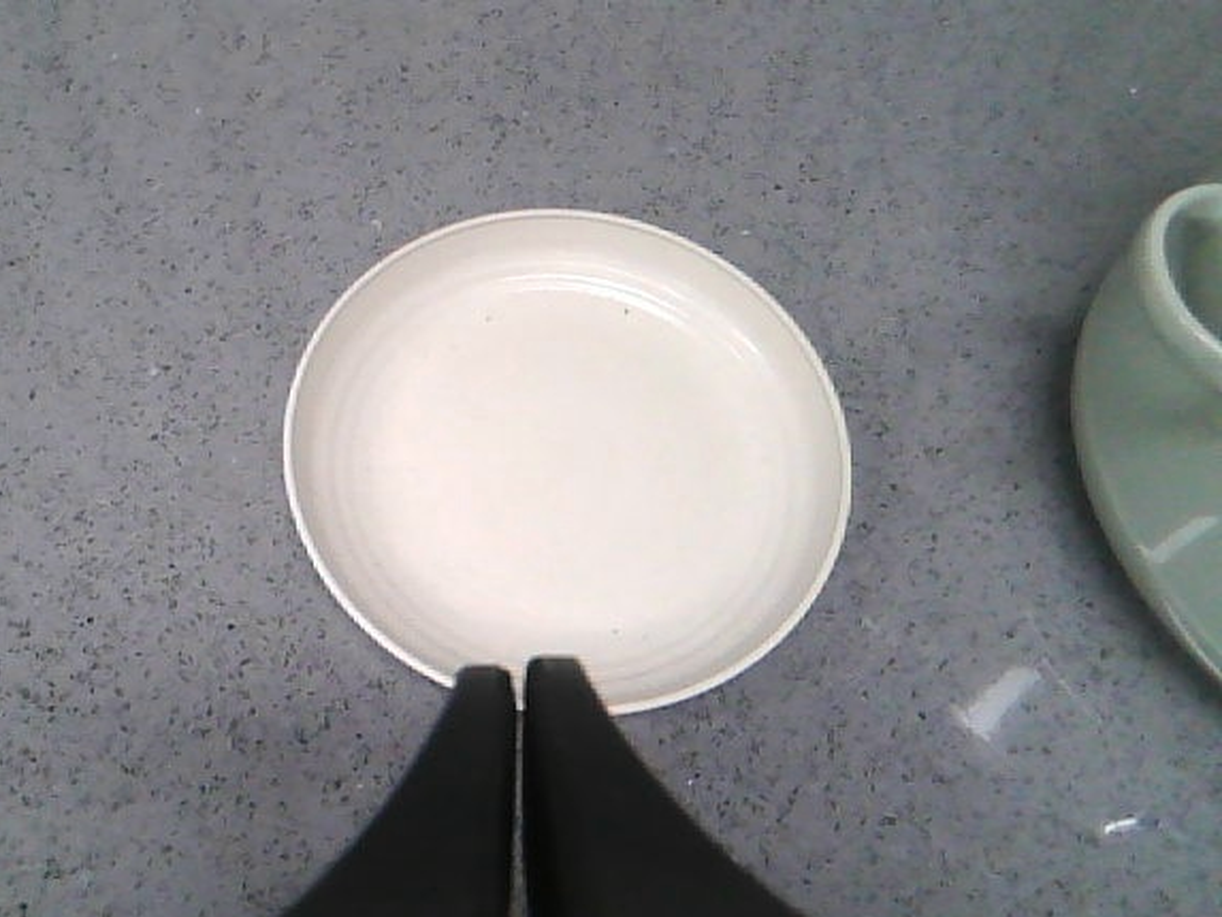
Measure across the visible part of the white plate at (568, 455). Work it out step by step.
Actual size: about 19.4 cm
Endpoints: (286, 410), (846, 501)
Size in pixels = sqrt((846 - 286)^2 + (501 - 410)^2) = 567 px
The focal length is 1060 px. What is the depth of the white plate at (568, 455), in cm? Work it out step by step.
Distance = focal length * actual size / size in pixels = 1060 * 19.4 / 567 = 36.3 cm
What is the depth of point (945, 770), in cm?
35.4
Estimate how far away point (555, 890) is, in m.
0.09
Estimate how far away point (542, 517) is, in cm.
37.1
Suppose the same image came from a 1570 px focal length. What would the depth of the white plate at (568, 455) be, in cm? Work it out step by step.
Distance = focal length * actual size / size in pixels = 1570 * 19.4 / 567 = 53.7 cm
